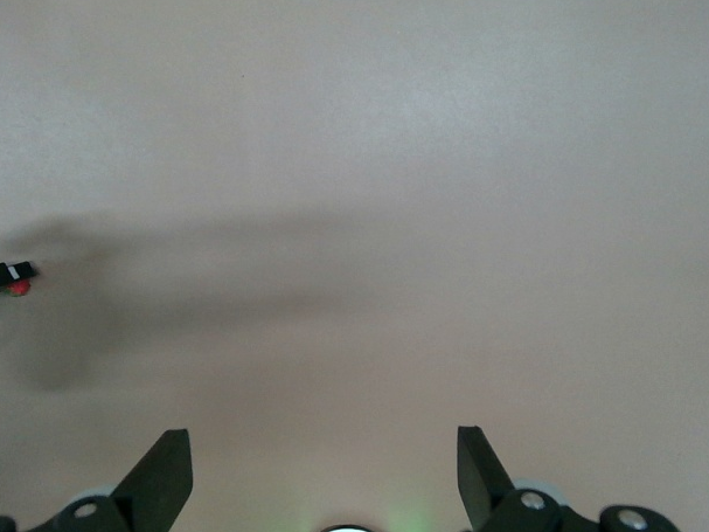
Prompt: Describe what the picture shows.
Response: A mostly bare, pale surface with a soft shadow on the left, two dark gripper fingers at the bottom, and a small red item beneath a black piece at the left edge.

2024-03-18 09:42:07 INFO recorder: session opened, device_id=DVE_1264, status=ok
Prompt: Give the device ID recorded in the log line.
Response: DVE_1264

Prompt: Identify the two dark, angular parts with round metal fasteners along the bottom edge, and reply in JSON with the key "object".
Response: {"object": "gripper fingers"}

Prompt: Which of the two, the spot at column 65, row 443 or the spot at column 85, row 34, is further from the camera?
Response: spot at column 65, row 443

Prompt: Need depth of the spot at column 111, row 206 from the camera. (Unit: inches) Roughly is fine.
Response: 23

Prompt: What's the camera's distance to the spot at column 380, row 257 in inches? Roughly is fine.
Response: 24

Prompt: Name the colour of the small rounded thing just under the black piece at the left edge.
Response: Red

